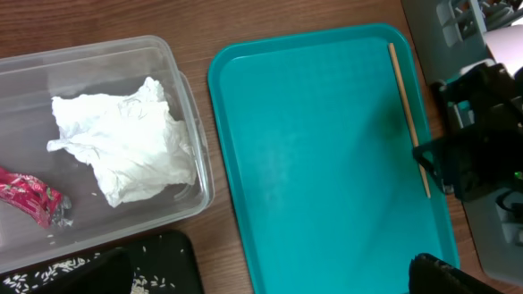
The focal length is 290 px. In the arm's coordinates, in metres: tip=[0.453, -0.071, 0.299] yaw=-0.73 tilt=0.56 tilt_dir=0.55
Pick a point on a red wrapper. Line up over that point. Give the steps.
Red wrapper: at (20, 189)
Spot straight below the gripper: (230, 203)
Error right in the picture ≈ -0.237 m
Error up in the picture ≈ 0.017 m
Picture right, in the arm's axes = (cos(yaw), sin(yaw)) = (cos(-0.73), sin(-0.73)) = (0.745, -0.667)
Picture up, in the arm's axes = (-sin(yaw), cos(yaw)) = (0.667, 0.745)
Move = error right · picture right + error up · picture up = -0.237 · (0.745, -0.667) + 0.017 · (0.667, 0.745) = (-0.165, 0.171) m
New position = tip + move = (0.453, -0.071) + (-0.165, 0.171) = (0.288, 0.100) m
Distance to move = √((-0.165)² + 0.171²) = 0.238 m
Already lined up (within 0.02 m)? 0.238 ≥ 0.02, so no
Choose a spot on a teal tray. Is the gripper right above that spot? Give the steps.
Teal tray: at (338, 215)
Spot straight below the gripper: (230, 203)
Error right in the picture ≈ 0.152 m
Error up in the picture ≈ -0.017 m
Picture right, in the arm's axes = (cos(yaw), sin(yaw)) = (cos(-0.73), sin(-0.73)) = (0.745, -0.667)
Picture up, in the arm's axes = (-sin(yaw), cos(yaw)) = (0.667, 0.745)
Move = error right · picture right + error up · picture up = 0.152 · (0.745, -0.667) + (-0.017) · (0.667, 0.745) = (0.102, -0.114) m
New position = tip + move = (0.453, -0.071) + (0.102, -0.114) = (0.555, -0.185) m
Distance to move = √(0.102² + (-0.114)²) = 0.153 m
Lined up (within 0.02 m)? 0.153 ≥ 0.02, so no
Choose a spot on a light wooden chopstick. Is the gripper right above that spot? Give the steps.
Light wooden chopstick: at (392, 46)
Spot straight below the gripper: (230, 203)
Error right in the picture ≈ 0.237 m
Error up in the picture ≈ 0.240 m
Picture right, in the arm's axes = (cos(yaw), sin(yaw)) = (cos(-0.73), sin(-0.73)) = (0.745, -0.667)
Picture up, in the arm's axes = (-sin(yaw), cos(yaw)) = (0.667, 0.745)
Move = error right · picture right + error up · picture up = 0.237 · (0.745, -0.667) + 0.240 · (0.667, 0.745) = (0.337, 0.021) m
New position = tip + move = (0.453, -0.071) + (0.337, 0.021) = (0.790, -0.050) m
Distance to move = √(0.337² + 0.021²) = 0.338 m
Lined up (within 0.02 m)? 0.338 ≥ 0.02, so no
